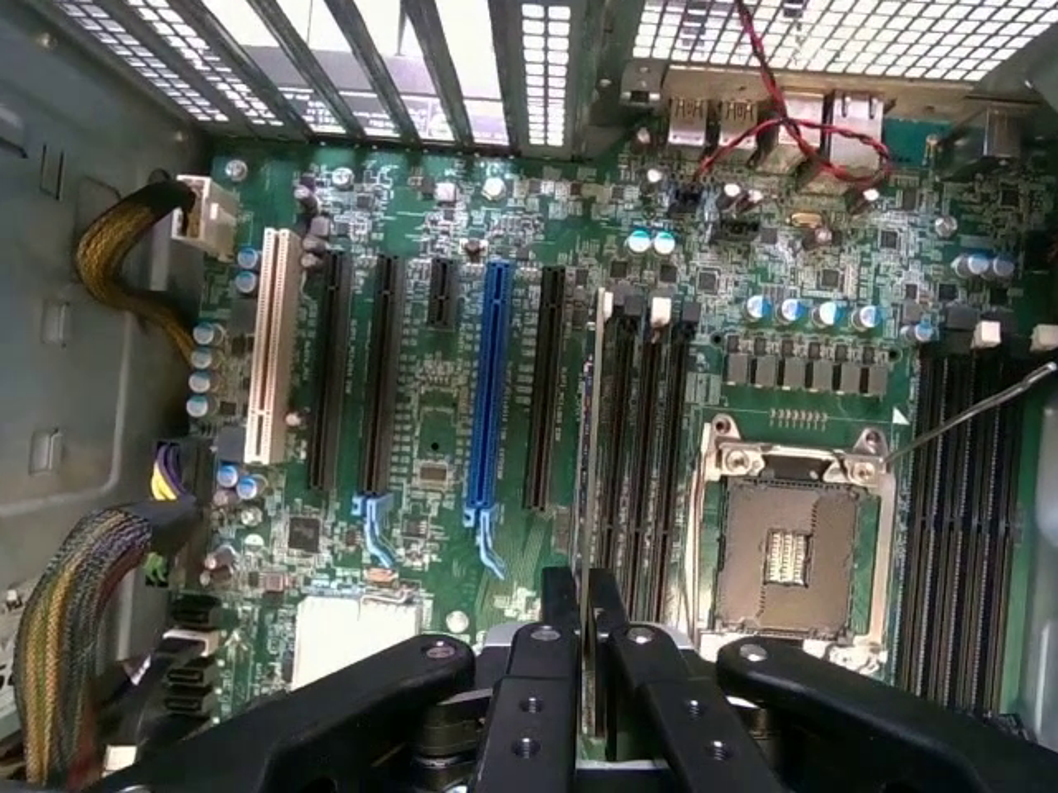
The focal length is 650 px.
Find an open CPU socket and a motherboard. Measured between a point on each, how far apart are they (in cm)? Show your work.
Open CPU socket: pixel (794, 546), depth ≈ 24.3 cm
Motherboard: pixel (430, 215), depth ≈ 24.9 cm
Difference in the image plane ≈ 18.6 cm
Depth difference = 24.9 − 24.3 = 0.6 cm
Distance = √(difference in the image plane² + depth difference²) = √(18.6² + 0.6²) = 18.6 cm
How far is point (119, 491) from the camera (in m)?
0.224
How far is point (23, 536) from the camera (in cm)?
18.5
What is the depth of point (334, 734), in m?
0.084
